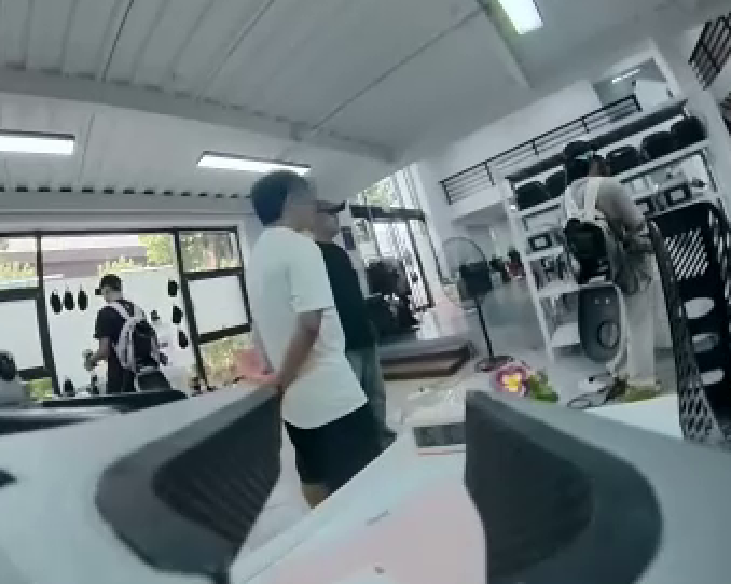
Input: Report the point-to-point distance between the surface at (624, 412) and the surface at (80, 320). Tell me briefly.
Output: About 425 cm apart.
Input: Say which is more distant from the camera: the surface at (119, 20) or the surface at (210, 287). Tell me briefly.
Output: The surface at (210, 287) is more distant.
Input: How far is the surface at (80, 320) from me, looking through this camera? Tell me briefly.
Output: 290 cm or so.
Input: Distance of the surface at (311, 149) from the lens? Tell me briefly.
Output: Roughly 328 cm.
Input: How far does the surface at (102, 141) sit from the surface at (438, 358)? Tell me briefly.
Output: About 403 cm apart.
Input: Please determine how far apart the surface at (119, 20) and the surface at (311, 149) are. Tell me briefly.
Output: approx 228 cm
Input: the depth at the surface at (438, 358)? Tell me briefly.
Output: Estimated at 379 cm.
